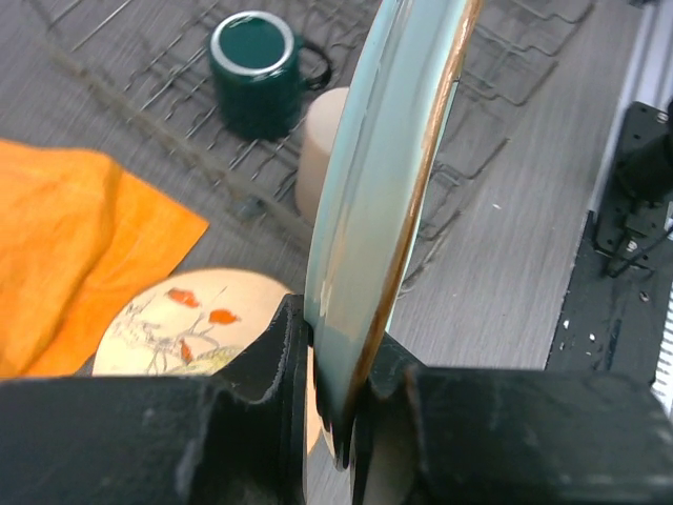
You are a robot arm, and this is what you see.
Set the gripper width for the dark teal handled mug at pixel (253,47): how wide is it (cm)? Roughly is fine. about 11 cm
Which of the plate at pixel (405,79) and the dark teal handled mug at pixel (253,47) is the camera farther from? the dark teal handled mug
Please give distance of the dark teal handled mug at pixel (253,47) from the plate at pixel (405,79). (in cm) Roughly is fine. about 34 cm
